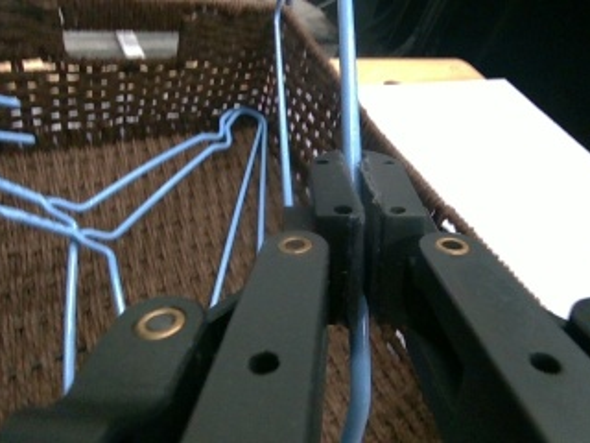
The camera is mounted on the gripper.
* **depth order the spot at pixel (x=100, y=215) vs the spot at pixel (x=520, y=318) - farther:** the spot at pixel (x=100, y=215)
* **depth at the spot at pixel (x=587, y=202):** 511 mm
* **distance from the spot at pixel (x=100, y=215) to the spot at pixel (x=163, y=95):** 123 mm
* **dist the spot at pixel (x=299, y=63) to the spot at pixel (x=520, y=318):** 319 mm
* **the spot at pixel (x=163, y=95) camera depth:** 357 mm
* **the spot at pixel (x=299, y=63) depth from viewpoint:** 339 mm
